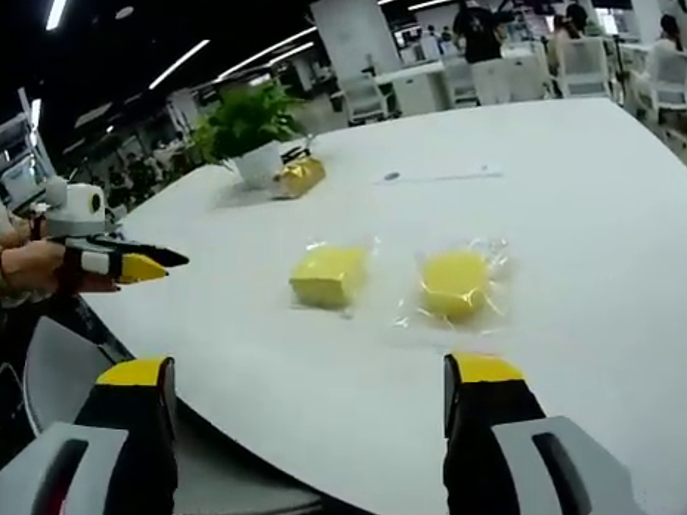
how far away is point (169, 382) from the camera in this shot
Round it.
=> ~0.09 metres.
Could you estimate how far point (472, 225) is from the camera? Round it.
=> ~0.44 metres.
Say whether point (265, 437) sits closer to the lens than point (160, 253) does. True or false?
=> True.
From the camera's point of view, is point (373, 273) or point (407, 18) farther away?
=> Point (407, 18).
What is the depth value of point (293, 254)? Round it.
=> ~0.55 metres.
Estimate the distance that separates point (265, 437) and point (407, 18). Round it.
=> ~6.21 metres.
